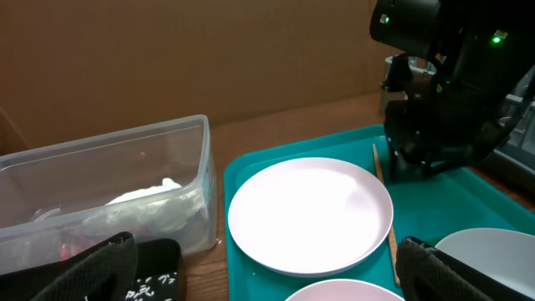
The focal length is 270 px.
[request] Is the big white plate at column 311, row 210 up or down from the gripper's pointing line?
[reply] down
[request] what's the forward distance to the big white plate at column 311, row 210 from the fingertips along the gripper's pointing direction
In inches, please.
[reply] 7.7in
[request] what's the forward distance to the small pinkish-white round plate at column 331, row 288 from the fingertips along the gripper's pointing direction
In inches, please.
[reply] 2.6in
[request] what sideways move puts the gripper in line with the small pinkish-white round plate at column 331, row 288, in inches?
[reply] right: 1.9in
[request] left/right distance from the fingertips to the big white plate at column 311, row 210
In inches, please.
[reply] right: 2.1in
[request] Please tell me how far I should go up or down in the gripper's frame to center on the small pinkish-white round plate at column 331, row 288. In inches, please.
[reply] down: 4.2in
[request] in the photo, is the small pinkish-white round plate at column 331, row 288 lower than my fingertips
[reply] yes
